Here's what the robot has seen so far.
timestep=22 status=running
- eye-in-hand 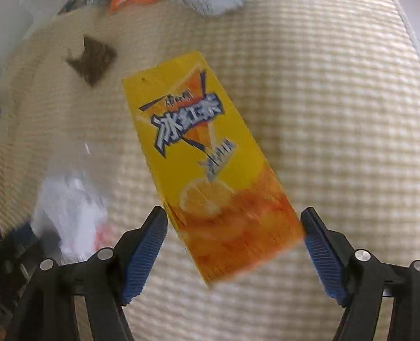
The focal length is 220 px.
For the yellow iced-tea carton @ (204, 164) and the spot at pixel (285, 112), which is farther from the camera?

the spot at pixel (285, 112)

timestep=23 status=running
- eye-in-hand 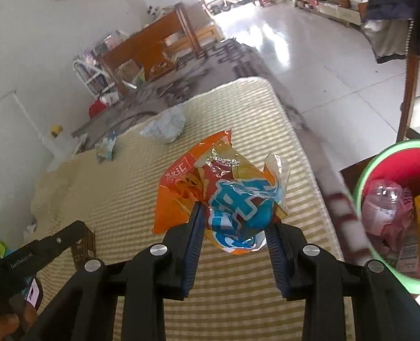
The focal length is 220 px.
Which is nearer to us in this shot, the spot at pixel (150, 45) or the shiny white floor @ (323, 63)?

the spot at pixel (150, 45)

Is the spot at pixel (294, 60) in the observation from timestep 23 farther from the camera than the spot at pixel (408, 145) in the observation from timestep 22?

yes

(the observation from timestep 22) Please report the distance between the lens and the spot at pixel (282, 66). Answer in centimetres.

15.4 centimetres

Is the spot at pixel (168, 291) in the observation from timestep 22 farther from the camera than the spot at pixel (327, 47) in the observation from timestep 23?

no

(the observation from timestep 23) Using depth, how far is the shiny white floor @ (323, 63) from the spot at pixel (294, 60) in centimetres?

32.7 centimetres

